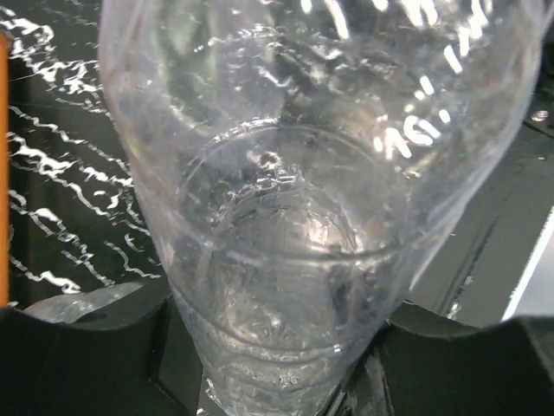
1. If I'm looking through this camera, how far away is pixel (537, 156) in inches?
About 16.9 inches.
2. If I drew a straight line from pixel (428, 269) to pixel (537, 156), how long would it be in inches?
Just about 8.2 inches.
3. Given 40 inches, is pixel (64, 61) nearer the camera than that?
Yes
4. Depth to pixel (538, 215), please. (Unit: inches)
It's about 16.5 inches away.
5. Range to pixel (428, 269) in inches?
Approximately 15.9 inches.
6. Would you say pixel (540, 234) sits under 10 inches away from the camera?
No
